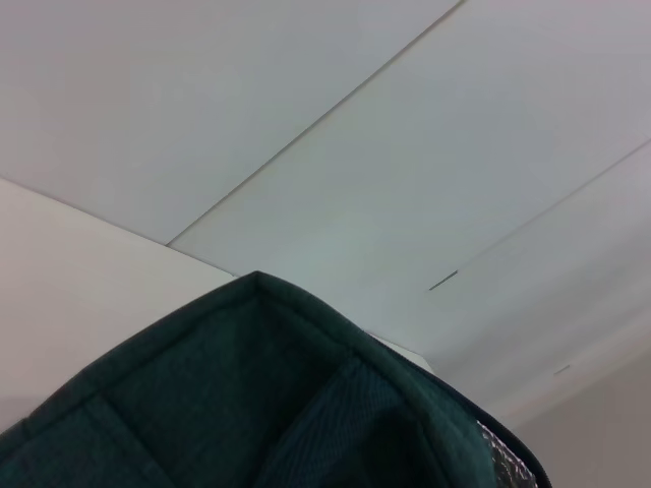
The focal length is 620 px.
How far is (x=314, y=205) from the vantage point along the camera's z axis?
0.571 metres

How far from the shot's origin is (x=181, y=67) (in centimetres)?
40.0

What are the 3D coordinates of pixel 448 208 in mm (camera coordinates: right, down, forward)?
(138, -41, 663)

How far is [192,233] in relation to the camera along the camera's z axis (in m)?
0.540

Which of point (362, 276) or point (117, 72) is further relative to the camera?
point (362, 276)

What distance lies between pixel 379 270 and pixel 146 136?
0.360 m

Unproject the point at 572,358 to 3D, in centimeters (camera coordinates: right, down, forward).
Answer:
(55.7, 24.6, 137.6)

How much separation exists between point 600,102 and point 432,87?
20.8 cm

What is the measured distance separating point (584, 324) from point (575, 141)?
2.180 ft

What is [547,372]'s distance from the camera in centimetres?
139.9

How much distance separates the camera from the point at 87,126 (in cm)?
41.1

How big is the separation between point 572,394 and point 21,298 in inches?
63.46

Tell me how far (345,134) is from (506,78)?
145 millimetres

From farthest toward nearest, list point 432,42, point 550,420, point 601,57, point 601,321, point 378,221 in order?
point 550,420 > point 601,321 > point 378,221 > point 601,57 > point 432,42

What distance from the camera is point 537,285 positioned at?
37.19 inches

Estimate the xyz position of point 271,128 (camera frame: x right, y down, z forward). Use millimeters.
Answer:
(-36, -90, 471)

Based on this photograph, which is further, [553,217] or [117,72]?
[553,217]

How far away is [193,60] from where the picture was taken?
39.9 cm

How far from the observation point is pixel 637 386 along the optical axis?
1.633 metres

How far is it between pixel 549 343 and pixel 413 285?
562 millimetres

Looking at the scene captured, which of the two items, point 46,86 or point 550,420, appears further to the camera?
point 550,420

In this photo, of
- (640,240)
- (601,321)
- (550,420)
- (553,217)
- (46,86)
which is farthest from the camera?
(550,420)

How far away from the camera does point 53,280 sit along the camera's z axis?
1.310ft
